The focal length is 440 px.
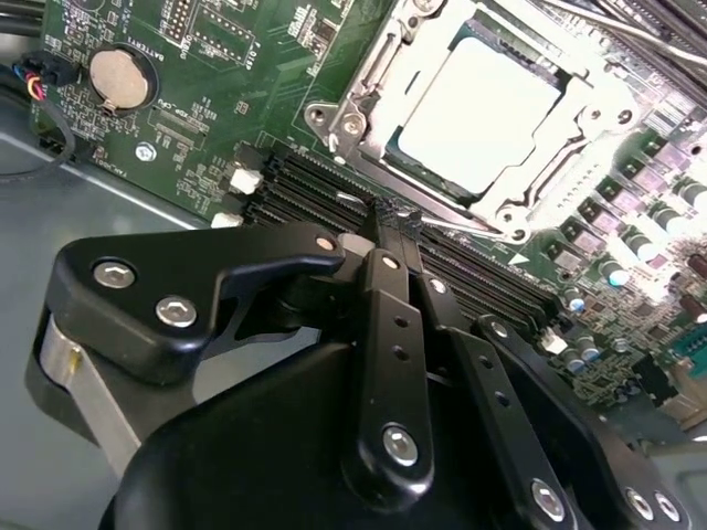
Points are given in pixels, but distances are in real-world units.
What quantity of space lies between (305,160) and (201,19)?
0.058 meters

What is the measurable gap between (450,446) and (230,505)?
40 mm

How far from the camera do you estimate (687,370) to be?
206 mm

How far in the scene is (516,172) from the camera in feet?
0.527

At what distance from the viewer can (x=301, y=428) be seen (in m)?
0.067

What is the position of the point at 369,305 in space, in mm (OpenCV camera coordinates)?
(4, 9, 95)

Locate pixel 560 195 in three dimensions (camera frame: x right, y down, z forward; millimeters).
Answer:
(82, -26, 171)

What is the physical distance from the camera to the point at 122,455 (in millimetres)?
64

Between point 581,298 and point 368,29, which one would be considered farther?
point 581,298

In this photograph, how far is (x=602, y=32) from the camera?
139 mm

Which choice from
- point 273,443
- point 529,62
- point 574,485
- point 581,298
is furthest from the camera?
point 581,298

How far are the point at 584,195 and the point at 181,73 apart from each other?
15.8 centimetres

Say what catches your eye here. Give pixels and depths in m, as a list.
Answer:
- cpu cover [365,99]: 0.150 m
- thin metal locking lever [475,230]: 0.180 m

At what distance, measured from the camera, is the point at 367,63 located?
0.145m

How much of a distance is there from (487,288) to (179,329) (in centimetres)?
15.2

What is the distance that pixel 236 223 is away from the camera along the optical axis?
0.550ft

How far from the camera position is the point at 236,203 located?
161 mm

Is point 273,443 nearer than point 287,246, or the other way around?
point 273,443
